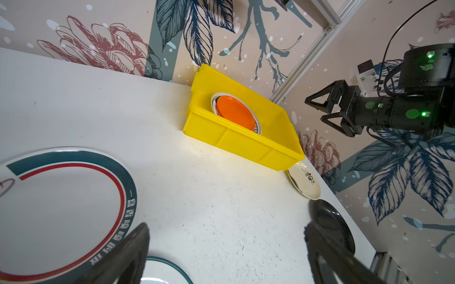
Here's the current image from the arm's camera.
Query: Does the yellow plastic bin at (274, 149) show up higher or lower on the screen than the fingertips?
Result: higher
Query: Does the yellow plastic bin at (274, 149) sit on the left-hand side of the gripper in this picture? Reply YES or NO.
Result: NO
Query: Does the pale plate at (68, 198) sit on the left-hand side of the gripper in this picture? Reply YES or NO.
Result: YES
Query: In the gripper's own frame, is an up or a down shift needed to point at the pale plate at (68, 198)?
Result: down
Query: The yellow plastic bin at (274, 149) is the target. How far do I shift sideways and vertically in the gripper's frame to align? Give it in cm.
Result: 13.8 cm right, 13.9 cm down
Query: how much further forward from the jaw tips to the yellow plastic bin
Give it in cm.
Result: 32.7 cm
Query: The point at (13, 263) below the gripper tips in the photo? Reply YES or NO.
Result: YES
